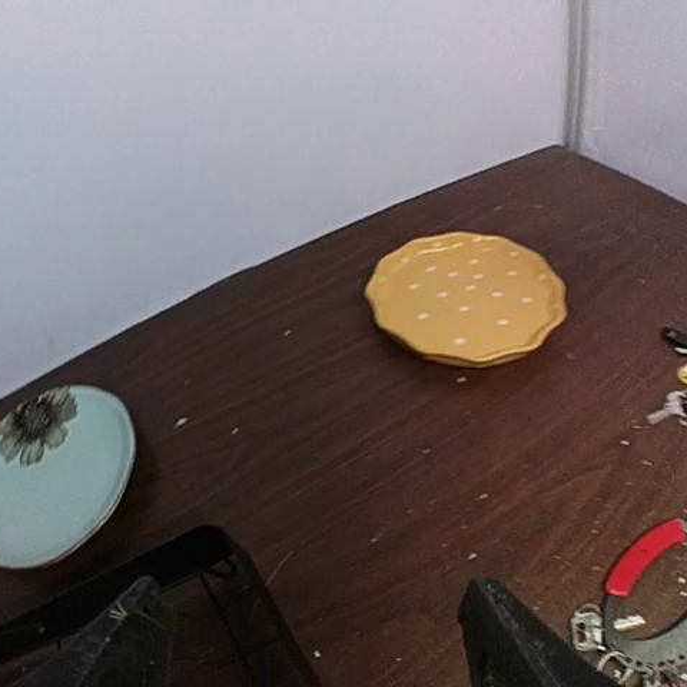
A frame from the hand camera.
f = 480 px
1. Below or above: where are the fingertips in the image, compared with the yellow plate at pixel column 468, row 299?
below
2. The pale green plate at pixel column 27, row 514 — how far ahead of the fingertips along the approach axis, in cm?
20.3 centimeters
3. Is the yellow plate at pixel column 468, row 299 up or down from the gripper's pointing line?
down
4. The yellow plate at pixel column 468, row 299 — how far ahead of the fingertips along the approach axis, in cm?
37.9 centimeters
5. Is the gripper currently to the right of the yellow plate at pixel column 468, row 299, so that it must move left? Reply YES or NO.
NO
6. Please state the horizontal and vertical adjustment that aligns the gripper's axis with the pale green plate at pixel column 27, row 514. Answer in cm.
25.8 centimeters to the left, then 19.3 centimeters down
